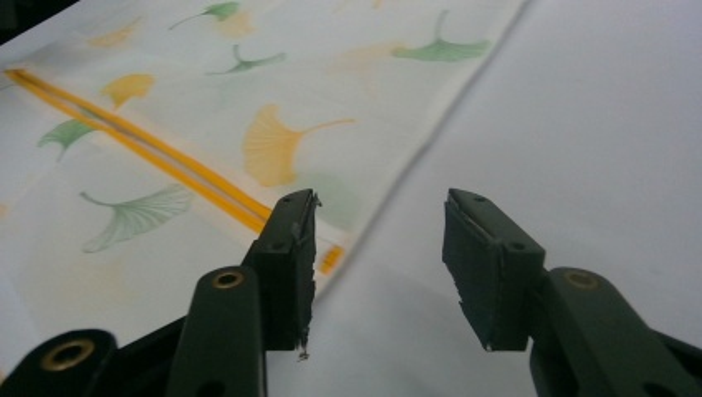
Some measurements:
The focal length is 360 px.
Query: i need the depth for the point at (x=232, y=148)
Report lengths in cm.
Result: 20 cm.
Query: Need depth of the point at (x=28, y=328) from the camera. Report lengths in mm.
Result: 167 mm.
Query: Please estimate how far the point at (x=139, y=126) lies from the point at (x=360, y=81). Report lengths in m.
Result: 0.15 m.
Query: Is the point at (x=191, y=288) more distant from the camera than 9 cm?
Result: Yes.
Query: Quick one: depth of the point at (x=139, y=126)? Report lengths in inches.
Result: 9 in.
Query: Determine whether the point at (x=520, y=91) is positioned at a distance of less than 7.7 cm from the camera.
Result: No.
